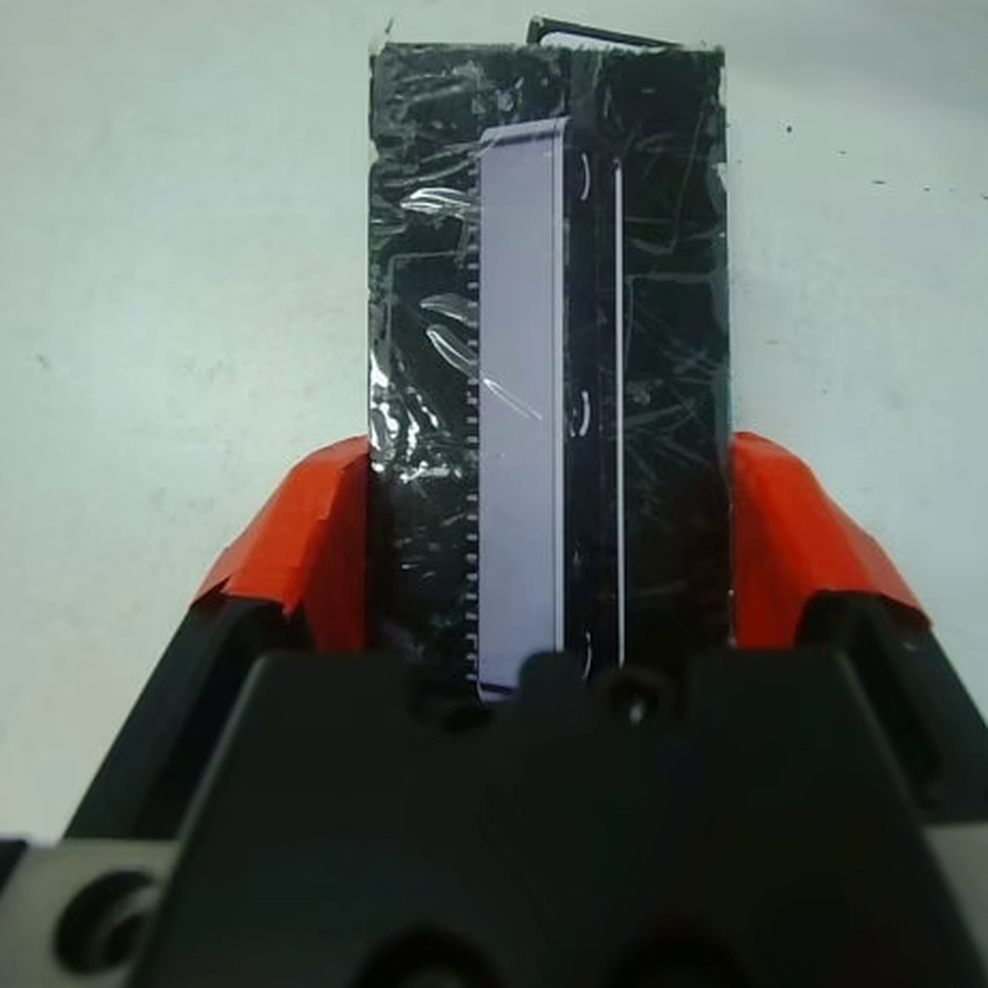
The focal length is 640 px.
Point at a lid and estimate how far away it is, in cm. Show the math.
Location: (546, 294)
Endpoints: (371, 370), (726, 367)
Apparent size = sqrt((726 - 371)^2 + (370 - 367)^2) = 355 px
Actual size: about 6.2 cm
Depth = focal length * actual size / apparent size = 640 * 6.2 / 355 = 11.2 cm
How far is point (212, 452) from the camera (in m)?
0.133
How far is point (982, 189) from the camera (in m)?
0.198
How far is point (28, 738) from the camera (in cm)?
10.9
